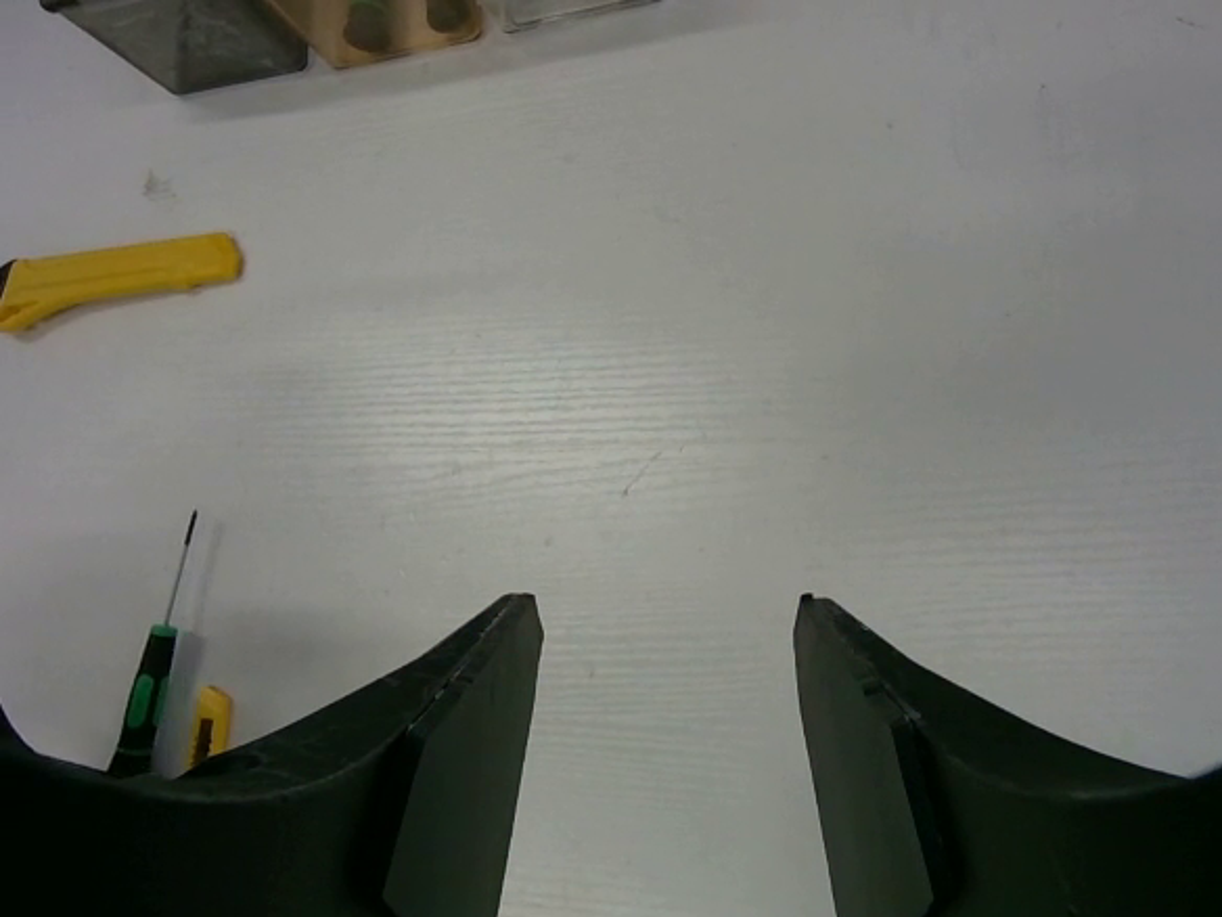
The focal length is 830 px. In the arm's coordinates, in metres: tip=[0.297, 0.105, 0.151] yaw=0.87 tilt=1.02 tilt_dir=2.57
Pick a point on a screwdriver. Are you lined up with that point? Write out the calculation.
Screwdriver: at (147, 700)
Where the gripper would land, going straight down: (755, 619)
Offset right in the image ≈ -0.242 m
Offset up in the image ≈ -0.031 m
Image right, in the arm's axes = (cos(yaw), sin(yaw)) = (cos(0.87), sin(0.87)) = (0.645, 0.764)
Image up, in the arm's axes = (-sin(yaw), cos(yaw)) = (-0.764, 0.645)
Move = offset right × image right + offset up × image up = -0.242 × (0.645, 0.764) + (-0.031) × (-0.764, 0.645) = (-0.132, -0.205) m
Target = tip + move = (0.297, 0.105) + (-0.132, -0.205) = (0.165, -0.100) m
Length of the move = √((-0.132)² + (-0.205)²) = 0.244 m
Lined up (within 0.02 m)? 0.244 ≥ 0.02, so no
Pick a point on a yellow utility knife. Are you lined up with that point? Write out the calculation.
Yellow utility knife: at (38, 287)
Where the gripper would land, going straight down: (755, 619)
Offset right in the image ≈ -0.320 m
Offset up in the image ≈ 0.150 m
Image right, in the arm's axes = (cos(yaw), sin(yaw)) = (cos(0.87), sin(0.87)) = (0.645, 0.764)
Image up, in the arm's axes = (-sin(yaw), cos(yaw)) = (-0.764, 0.645)
Move = offset right × image right + offset up × image up = -0.320 × (0.645, 0.764) + 0.150 × (-0.764, 0.645) = (-0.321, -0.148) m
Target = tip + move = (0.297, 0.105) + (-0.321, -0.148) = (-0.024, -0.043) m
Length of the move = √((-0.321)² + (-0.148)²) = 0.353 m
Lined up (within 0.02 m)? 0.353 ≥ 0.02, so no
